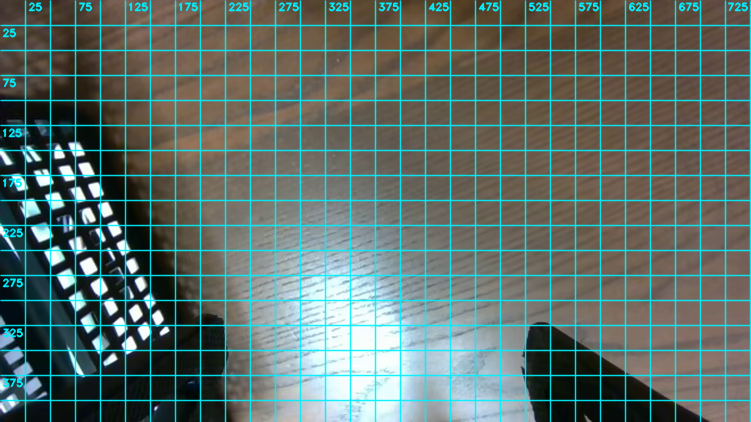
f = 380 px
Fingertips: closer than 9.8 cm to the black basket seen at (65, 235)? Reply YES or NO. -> NO
